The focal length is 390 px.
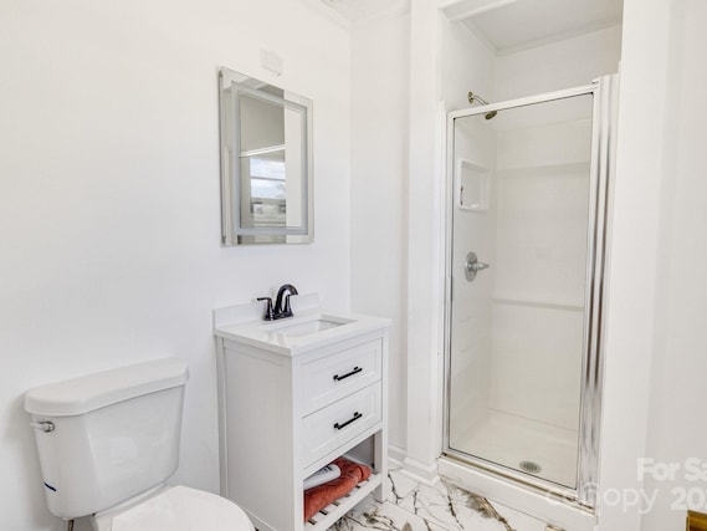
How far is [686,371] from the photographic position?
1391 mm

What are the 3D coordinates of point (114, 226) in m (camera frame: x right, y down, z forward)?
(-0.82, -0.13, 1.39)

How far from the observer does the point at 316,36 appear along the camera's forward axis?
6.77 ft

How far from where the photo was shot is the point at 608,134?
157 cm

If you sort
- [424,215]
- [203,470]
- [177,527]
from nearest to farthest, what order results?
[177,527], [203,470], [424,215]

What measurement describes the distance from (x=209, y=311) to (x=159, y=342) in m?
0.22

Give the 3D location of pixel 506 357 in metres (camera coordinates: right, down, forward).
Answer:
(0.94, 0.56, 2.38)

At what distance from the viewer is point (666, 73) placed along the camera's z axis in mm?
1349

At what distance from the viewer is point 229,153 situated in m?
1.68

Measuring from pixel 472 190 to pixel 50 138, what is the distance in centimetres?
184

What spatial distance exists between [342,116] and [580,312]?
1.63 m

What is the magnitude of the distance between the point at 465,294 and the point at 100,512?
5.89ft

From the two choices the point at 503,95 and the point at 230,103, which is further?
the point at 503,95

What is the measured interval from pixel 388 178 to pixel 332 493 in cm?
154

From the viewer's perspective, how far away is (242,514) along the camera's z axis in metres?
1.19

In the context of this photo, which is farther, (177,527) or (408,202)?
(408,202)

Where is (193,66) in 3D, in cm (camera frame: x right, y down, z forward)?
(-63, -78, 158)

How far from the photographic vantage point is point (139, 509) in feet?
3.95

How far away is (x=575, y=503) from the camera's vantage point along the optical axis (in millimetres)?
1684

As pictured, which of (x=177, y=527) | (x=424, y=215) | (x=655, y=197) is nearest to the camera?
(x=177, y=527)

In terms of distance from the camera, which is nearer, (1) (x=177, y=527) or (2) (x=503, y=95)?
(1) (x=177, y=527)

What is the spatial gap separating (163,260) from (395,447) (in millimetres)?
1554

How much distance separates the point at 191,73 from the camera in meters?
1.58
